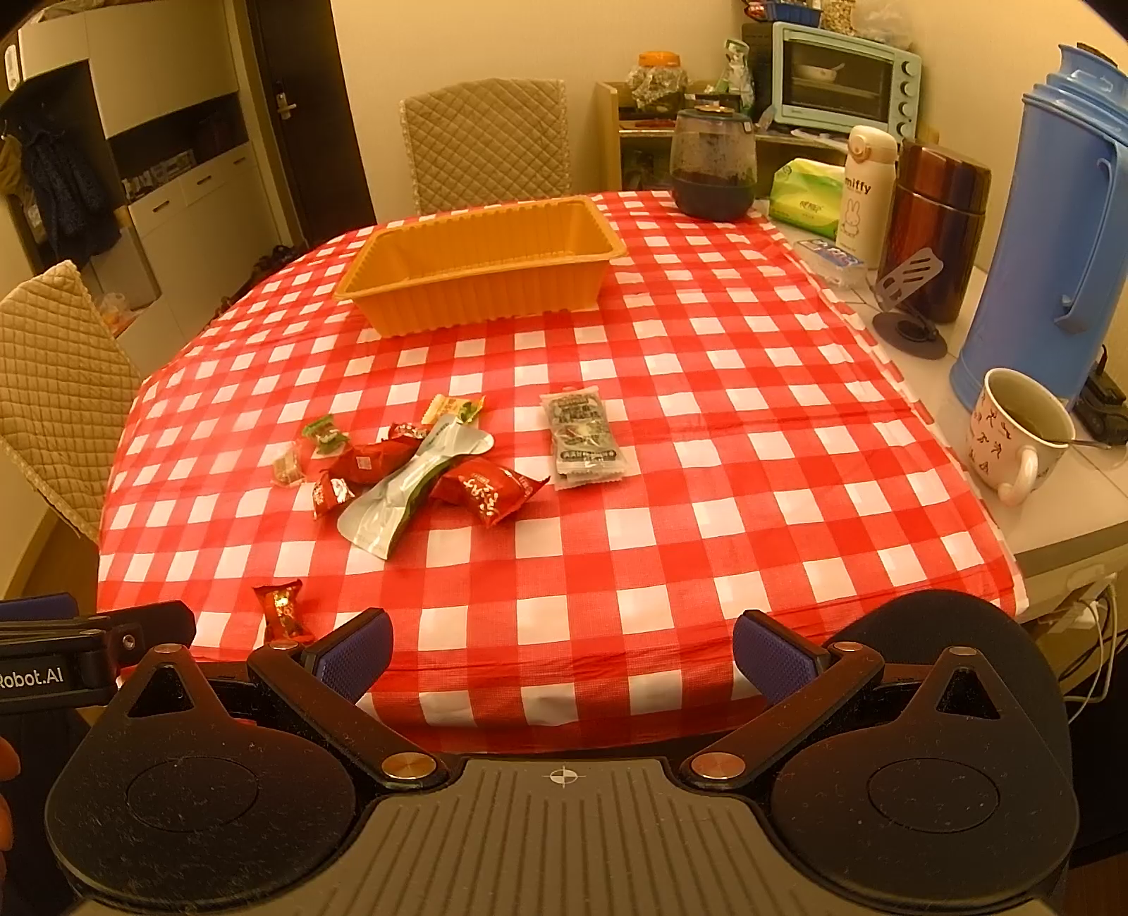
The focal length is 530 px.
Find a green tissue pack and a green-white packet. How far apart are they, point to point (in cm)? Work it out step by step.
Green tissue pack: pixel (804, 189), depth: about 62.5 cm
Green-white packet: pixel (374, 523), depth: about 32.3 cm
Offset across the image: about 66.2 cm
Depth offset = 62.5 - 32.3 = 30.2 cm
Distance = sqrt(offset across the image^2 + depth offset^2) = sqrt(66.2^2 + 30.2^2) = 72.8 cm
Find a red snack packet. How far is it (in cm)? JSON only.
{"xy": [479, 485], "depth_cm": 31.1}
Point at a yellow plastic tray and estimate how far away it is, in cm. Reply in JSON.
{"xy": [526, 277], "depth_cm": 45.4}
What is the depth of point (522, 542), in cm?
31.5
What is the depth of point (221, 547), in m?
0.330
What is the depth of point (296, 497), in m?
0.357
